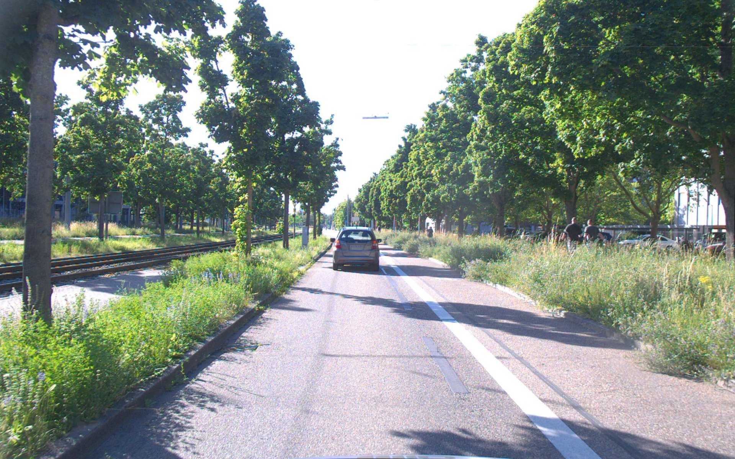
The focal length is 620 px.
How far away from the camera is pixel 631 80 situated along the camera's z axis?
15142mm

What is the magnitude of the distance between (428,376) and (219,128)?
489 inches

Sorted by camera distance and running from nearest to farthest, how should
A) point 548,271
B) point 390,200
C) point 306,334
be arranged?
point 306,334
point 548,271
point 390,200

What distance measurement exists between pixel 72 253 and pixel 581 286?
83.2ft

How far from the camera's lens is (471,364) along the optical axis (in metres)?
7.02

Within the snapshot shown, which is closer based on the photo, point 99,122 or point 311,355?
point 311,355

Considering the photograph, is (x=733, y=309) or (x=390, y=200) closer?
(x=733, y=309)

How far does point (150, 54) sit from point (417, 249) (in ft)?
91.7

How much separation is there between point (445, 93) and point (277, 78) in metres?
26.6

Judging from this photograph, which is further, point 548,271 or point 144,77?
point 548,271

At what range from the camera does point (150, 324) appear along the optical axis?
23.7 ft

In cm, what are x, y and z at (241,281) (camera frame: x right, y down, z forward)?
(-264, 106, 1236)

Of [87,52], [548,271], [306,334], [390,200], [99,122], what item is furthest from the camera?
[390,200]

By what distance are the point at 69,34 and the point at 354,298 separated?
8276 millimetres

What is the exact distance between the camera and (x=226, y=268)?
46.2 feet

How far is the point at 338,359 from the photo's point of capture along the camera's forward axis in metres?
7.33

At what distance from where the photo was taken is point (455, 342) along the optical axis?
8.36 metres

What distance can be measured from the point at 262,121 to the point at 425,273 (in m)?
7.61

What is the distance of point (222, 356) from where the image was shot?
754 centimetres

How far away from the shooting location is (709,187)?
62.8 feet

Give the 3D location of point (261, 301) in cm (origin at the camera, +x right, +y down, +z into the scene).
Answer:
(-209, 134, 1150)

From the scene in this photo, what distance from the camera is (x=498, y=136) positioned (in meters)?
32.3

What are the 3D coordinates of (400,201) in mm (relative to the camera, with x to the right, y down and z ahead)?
(3322, -2920, 76102)
